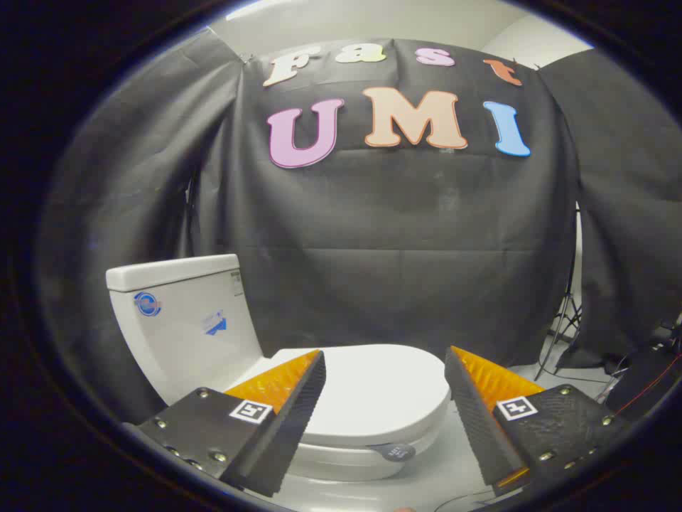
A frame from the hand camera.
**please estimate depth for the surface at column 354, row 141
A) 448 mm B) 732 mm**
B) 732 mm

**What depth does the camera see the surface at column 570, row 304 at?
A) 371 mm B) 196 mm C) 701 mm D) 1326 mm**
C) 701 mm

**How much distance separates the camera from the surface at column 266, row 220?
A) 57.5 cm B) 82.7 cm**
B) 82.7 cm

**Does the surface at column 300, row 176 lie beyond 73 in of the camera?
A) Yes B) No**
B) No

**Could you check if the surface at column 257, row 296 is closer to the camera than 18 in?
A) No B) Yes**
A) No

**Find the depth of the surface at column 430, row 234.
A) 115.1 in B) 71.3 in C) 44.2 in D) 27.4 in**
D) 27.4 in

